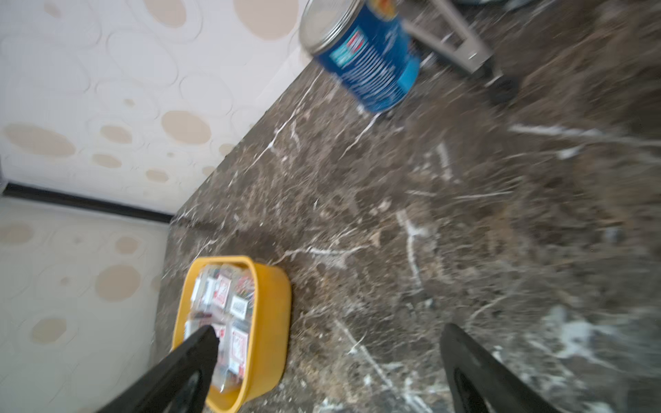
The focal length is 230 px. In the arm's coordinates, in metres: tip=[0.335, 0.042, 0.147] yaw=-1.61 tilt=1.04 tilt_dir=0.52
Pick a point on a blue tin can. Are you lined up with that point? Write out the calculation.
Blue tin can: at (352, 33)
Going straight down, the gripper lands at: (444, 318)
Error right in the picture ~ -0.009 m
Error up in the picture ~ 0.213 m
Picture right, in the arm's axes = (cos(yaw), sin(yaw)) = (cos(-1.61), sin(-1.61)) = (-0.039, -0.999)
Picture up, in the arm's axes = (-sin(yaw), cos(yaw)) = (0.999, -0.039)
Move = error right * picture right + error up * picture up = -0.009 * (-0.039, -0.999) + 0.213 * (0.999, -0.039) = (0.213, 0.001) m
Goal = tip + move = (0.335, 0.042) + (0.213, 0.001) = (0.548, 0.043) m
Distance to move = sqrt(0.213**2 + 0.001**2) = 0.213 m
Lined up (within 0.02 m)? 0.213 >= 0.02, so no
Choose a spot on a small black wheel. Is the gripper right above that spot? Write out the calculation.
Small black wheel: at (503, 89)
Going straight down, the gripper lands at: (444, 318)
Error right in the picture ~ 0.076 m
Error up in the picture ~ 0.168 m
Picture right, in the arm's axes = (cos(yaw), sin(yaw)) = (cos(-1.61), sin(-1.61)) = (-0.039, -0.999)
Picture up, in the arm's axes = (-sin(yaw), cos(yaw)) = (0.999, -0.039)
Move = error right * picture right + error up * picture up = 0.076 * (-0.039, -0.999) + 0.168 * (0.999, -0.039) = (0.165, -0.082) m
Goal = tip + move = (0.335, 0.042) + (0.165, -0.082) = (0.500, -0.040) m
Distance to move = sqrt(0.165**2 + (-0.082)**2) = 0.184 m
Lined up (within 0.02 m)? 0.184 >= 0.02, so no
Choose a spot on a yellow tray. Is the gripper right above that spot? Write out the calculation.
Yellow tray: at (269, 330)
Going straight down, the gripper lands at: (444, 318)
Error right in the picture ~ -0.187 m
Error up in the picture ~ -0.020 m
Picture right, in the arm's axes = (cos(yaw), sin(yaw)) = (cos(-1.61), sin(-1.61)) = (-0.039, -0.999)
Picture up, in the arm's axes = (-sin(yaw), cos(yaw)) = (0.999, -0.039)
Move = error right * picture right + error up * picture up = -0.187 * (-0.039, -0.999) + (-0.020) * (0.999, -0.039) = (-0.013, 0.188) m
Goal = tip + move = (0.335, 0.042) + (-0.013, 0.188) = (0.322, 0.230) m
Distance to move = sqrt((-0.013)**2 + 0.188**2) = 0.188 m
Lined up (within 0.02 m)? 0.188 >= 0.02, so no
